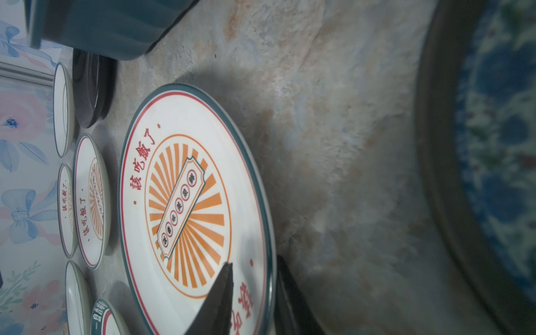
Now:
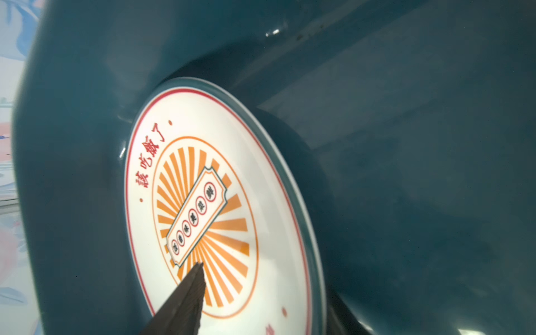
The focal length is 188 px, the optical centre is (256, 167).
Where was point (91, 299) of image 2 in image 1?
out of view
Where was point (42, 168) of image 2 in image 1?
out of view
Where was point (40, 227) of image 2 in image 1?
out of view
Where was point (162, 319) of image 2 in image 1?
on the gripper
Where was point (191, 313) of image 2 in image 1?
on the gripper
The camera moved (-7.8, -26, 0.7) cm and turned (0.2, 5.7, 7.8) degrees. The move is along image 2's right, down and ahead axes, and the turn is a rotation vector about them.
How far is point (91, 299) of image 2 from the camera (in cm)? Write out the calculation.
Same point in image 1: out of view, so can't triangulate
Depth ≈ 15.0 cm
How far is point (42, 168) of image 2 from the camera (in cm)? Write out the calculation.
Same point in image 1: out of view, so can't triangulate
Depth ≈ 13.8 cm
